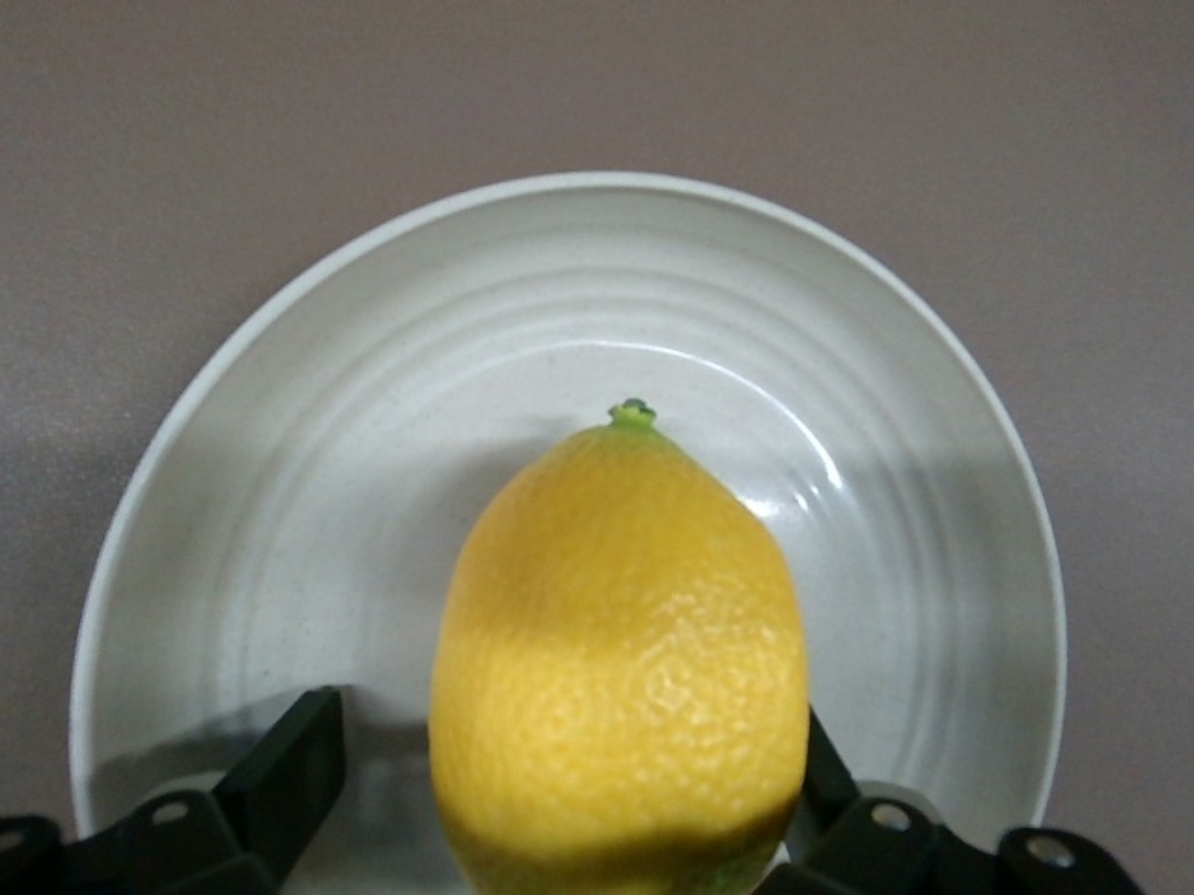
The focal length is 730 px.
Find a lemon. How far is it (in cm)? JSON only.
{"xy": [620, 722], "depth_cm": 9.7}
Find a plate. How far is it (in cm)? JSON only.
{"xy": [312, 483], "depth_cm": 13.8}
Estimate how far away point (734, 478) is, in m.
0.165
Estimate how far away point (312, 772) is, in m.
0.134
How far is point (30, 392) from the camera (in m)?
0.135
